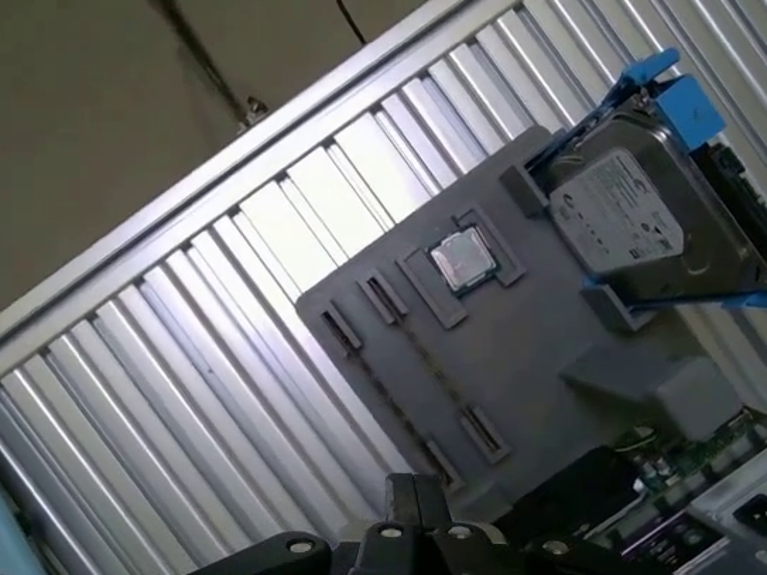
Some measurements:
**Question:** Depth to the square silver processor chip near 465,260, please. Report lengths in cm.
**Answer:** About 35.8 cm

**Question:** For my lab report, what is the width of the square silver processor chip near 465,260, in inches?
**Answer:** About 1.4 in

